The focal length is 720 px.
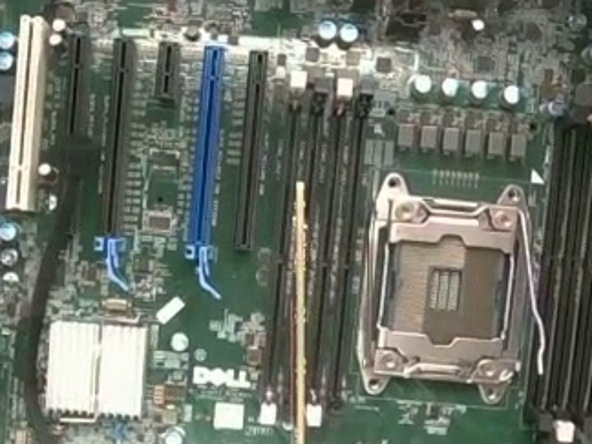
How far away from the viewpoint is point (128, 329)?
32.5cm

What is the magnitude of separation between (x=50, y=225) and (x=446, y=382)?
20.1 centimetres

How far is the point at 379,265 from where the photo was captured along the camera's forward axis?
337 millimetres

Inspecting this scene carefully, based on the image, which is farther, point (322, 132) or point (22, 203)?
point (322, 132)

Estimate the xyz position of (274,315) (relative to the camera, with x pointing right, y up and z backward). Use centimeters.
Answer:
(-1.0, -4.4, -33.4)

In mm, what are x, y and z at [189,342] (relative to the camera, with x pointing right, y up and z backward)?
(-50, -57, -333)

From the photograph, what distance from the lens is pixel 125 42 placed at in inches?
12.84

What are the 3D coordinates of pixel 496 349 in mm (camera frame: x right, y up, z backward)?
(93, -60, -336)

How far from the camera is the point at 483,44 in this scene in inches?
13.57

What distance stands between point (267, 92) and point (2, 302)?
15.8 cm

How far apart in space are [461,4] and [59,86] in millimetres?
190

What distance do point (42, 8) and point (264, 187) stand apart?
13.1 centimetres

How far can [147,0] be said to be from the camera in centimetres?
33.5

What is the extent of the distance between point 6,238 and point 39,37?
0.297ft

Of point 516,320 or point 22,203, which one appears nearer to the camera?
point 22,203

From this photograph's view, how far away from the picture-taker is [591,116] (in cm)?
32.9

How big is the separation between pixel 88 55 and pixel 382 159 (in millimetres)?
143

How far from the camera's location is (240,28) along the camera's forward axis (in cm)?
33.8

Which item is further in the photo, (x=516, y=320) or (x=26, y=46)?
(x=516, y=320)

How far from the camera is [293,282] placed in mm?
334

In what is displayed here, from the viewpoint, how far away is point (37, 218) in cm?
33.0
